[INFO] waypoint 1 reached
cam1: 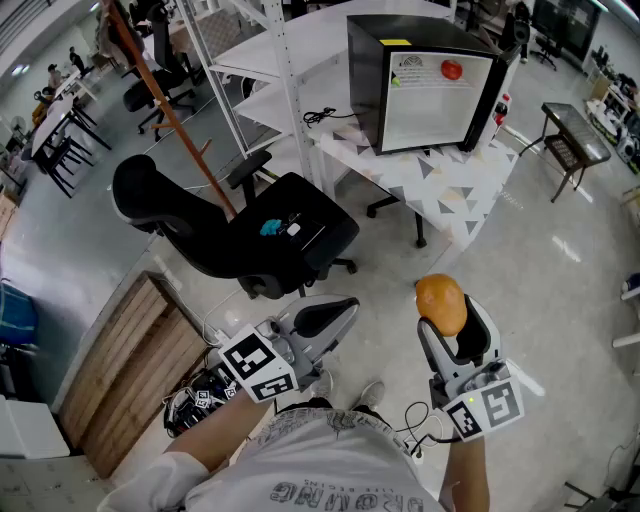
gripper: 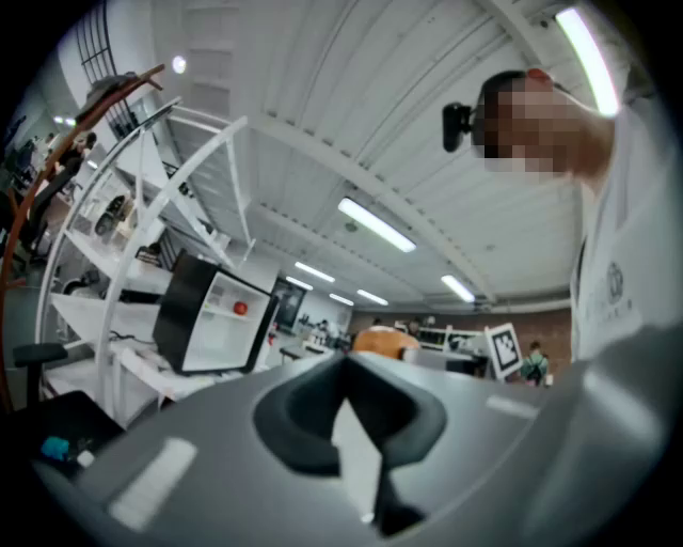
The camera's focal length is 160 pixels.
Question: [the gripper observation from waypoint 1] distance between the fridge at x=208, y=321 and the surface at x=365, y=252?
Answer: The distance from the fridge at x=208, y=321 to the surface at x=365, y=252 is 3.12 m.

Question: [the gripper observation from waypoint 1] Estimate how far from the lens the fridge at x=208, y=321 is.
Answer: The distance between the lens and the fridge at x=208, y=321 is 0.70 m.

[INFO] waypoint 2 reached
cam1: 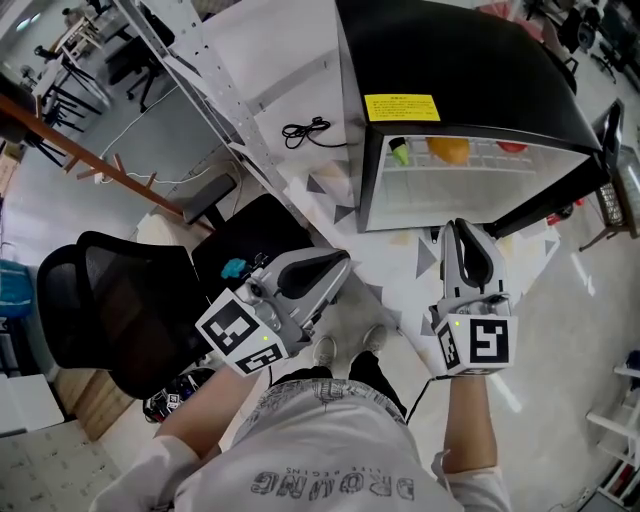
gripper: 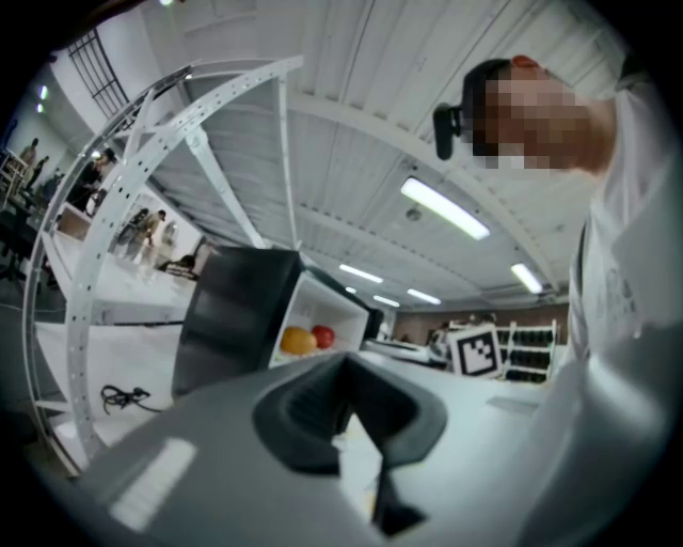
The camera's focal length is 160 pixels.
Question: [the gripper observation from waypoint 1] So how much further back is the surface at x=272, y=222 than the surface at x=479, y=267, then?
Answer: The depth offset of the surface at x=272, y=222 relative to the surface at x=479, y=267 is 0.90 m.

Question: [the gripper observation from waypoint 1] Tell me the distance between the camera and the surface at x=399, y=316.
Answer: The surface at x=399, y=316 is at a depth of 5.48 m.

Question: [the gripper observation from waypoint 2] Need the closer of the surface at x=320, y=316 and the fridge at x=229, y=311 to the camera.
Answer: Looking at the surface at x=320, y=316 and the fridge at x=229, y=311, the camera sits closer to the fridge at x=229, y=311.

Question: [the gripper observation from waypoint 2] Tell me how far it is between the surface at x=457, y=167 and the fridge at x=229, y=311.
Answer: In the real scene, the surface at x=457, y=167 and the fridge at x=229, y=311 are separated by 1.97 m, point to point.

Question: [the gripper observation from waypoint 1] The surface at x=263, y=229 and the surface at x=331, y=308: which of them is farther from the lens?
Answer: Between the surface at x=263, y=229 and the surface at x=331, y=308, the one lying at greater depth is the surface at x=331, y=308.

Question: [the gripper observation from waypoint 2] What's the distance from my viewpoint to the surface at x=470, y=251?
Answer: The surface at x=470, y=251 sits 2.45 m from the camera.

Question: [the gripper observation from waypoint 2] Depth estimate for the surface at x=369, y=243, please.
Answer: The depth at the surface at x=369, y=243 is 3.16 m.

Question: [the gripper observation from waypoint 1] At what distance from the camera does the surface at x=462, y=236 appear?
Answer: The camera is separated from the surface at x=462, y=236 by 2.04 m.

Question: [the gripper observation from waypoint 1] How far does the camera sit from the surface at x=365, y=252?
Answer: The z-distance from the camera to the surface at x=365, y=252 is 3.49 m.

